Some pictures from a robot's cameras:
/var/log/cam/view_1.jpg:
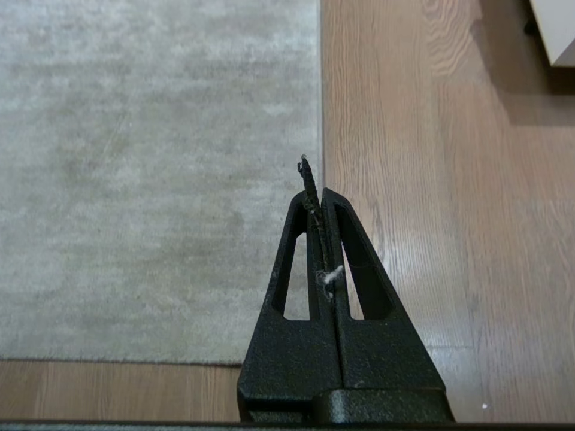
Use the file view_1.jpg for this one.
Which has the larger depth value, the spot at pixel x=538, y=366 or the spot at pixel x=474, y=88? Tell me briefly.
The spot at pixel x=474, y=88 is the more distant one.

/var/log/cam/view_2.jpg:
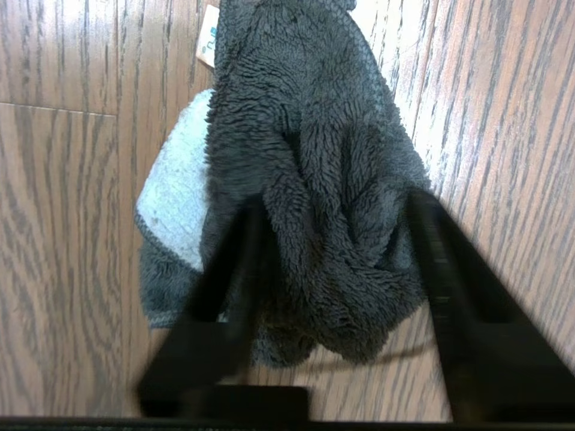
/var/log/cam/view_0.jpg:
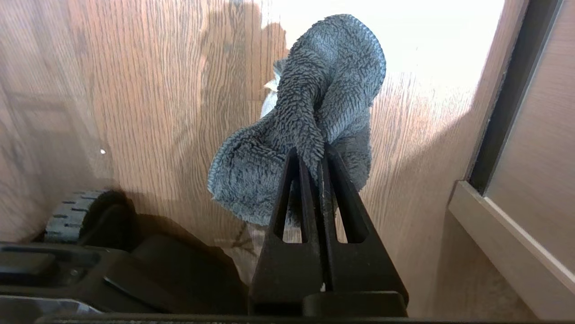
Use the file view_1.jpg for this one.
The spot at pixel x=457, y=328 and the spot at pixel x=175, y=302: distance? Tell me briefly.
It comes to 51.4 cm.

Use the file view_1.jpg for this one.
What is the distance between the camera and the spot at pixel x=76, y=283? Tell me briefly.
It's roughly 72.6 cm from the lens.

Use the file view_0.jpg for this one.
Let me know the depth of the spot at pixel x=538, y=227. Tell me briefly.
The camera is 34.4 cm from the spot at pixel x=538, y=227.

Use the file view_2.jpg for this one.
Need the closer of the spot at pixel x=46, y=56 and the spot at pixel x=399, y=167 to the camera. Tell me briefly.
Should be the spot at pixel x=399, y=167.

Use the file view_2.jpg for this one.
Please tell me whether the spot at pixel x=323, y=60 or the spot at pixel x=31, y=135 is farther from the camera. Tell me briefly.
That's the spot at pixel x=31, y=135.

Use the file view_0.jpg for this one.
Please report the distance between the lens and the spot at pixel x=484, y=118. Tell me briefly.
Estimated at 46.5 cm.

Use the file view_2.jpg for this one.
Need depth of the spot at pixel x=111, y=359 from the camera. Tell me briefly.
About 21.1 cm from the camera.

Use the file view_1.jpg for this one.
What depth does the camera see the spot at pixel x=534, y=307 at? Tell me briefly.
Roughly 71.5 cm.

